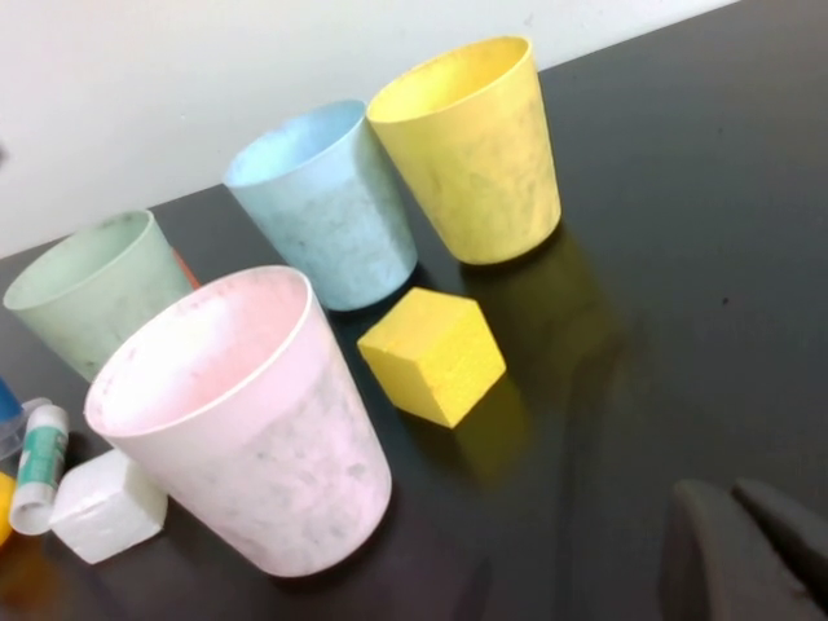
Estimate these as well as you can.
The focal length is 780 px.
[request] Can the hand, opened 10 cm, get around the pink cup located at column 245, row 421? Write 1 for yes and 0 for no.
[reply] 1
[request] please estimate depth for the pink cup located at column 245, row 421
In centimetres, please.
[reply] 21.3
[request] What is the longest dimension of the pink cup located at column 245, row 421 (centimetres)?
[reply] 10.5
